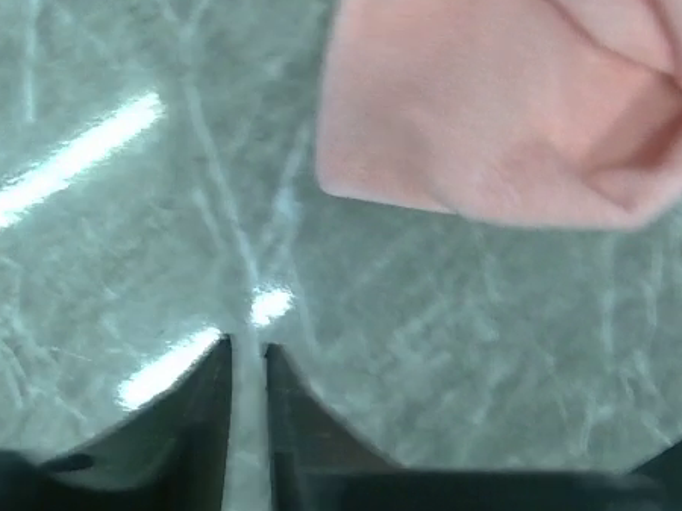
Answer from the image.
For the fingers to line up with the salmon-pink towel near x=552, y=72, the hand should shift 14 cm right.
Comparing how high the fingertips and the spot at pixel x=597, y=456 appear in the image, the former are higher.
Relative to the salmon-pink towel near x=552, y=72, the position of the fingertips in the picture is lower.
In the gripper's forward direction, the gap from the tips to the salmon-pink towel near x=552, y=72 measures 18 cm.
